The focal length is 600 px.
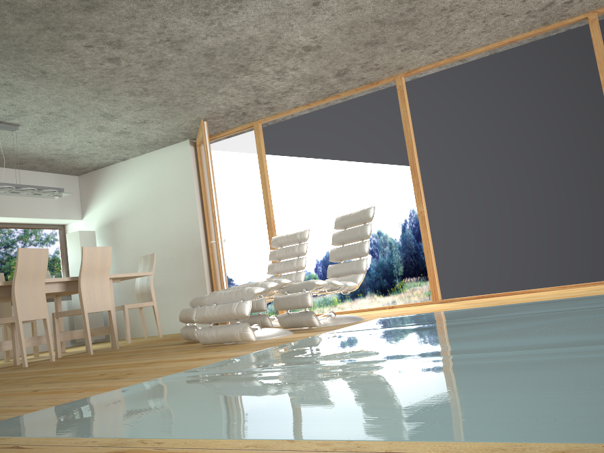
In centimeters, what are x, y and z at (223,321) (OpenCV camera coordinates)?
(-57, 69, 438)

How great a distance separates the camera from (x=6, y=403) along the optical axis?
2643 mm

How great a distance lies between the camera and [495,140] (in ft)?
19.3

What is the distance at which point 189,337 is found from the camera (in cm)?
522

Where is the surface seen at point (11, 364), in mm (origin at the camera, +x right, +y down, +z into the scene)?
(-2842, 1348, 5817)

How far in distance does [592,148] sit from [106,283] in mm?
4767

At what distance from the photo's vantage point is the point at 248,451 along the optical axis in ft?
4.04

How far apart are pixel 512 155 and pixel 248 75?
2674 millimetres

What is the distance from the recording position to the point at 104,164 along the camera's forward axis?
8344 millimetres

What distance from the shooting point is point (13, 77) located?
5.06 metres

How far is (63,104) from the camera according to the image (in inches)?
230

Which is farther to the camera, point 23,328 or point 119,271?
point 119,271

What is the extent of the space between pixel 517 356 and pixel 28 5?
374 cm

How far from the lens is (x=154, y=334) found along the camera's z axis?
7.93 m

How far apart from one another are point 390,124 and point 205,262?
289 cm

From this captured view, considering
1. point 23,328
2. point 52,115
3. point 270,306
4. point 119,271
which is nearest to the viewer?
point 52,115

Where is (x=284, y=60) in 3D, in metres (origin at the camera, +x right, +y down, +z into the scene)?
(-0.16, -1.55, 5.55)

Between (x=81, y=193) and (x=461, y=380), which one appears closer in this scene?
(x=461, y=380)

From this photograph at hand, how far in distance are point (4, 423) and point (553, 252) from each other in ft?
16.1

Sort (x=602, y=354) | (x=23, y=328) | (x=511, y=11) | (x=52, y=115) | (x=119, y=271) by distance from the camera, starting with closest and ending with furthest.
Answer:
1. (x=602, y=354)
2. (x=511, y=11)
3. (x=52, y=115)
4. (x=23, y=328)
5. (x=119, y=271)

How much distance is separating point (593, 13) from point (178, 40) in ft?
12.2

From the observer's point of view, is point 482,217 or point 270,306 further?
point 270,306

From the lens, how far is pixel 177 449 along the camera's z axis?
4.39 feet
